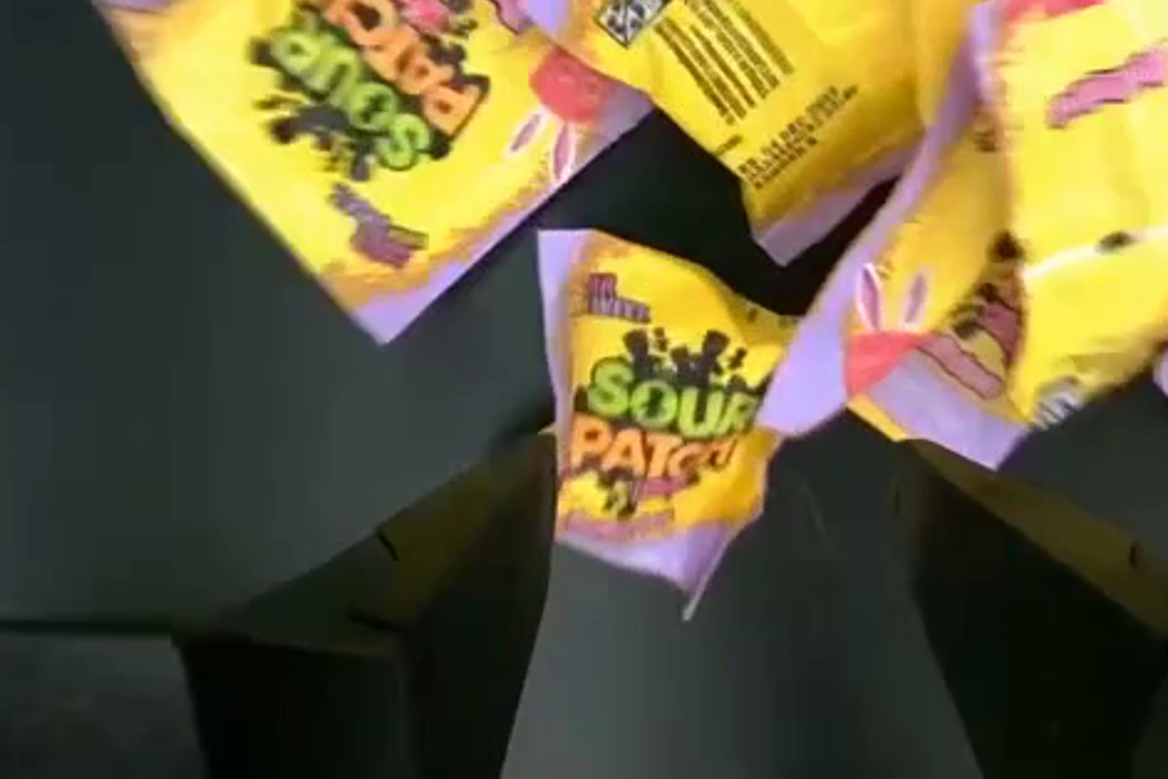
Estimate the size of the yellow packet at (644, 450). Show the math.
Actual size ≈ 6.4 cm
Opposite edges: (630, 567), (669, 256)
Size in pixels = √((669 − 630)² + (567 − 256)²) = 313 px
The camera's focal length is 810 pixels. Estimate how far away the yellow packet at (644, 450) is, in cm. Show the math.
Distance from the camera = focal length × actual size / size in pixels = 810 × 6.4 / 313 = 16.6 cm
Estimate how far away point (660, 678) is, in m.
0.199
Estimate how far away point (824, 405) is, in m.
0.154
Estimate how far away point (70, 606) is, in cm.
19.7
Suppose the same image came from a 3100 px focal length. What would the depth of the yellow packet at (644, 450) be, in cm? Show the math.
Distance from the camera = focal length × actual size / size in pixels = 3100 × 6.4 / 313 = 63.4 cm
